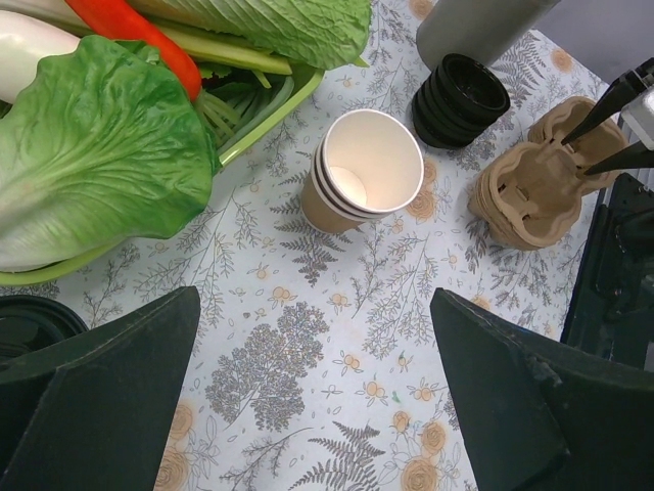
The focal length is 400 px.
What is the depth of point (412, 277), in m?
0.437
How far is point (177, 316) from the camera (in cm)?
12.8
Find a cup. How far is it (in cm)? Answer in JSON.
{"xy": [364, 178], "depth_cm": 39.9}
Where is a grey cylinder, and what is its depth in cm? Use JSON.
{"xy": [477, 30], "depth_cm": 44.6}
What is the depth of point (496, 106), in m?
0.443
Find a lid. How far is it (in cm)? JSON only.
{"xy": [35, 322], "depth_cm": 24.2}
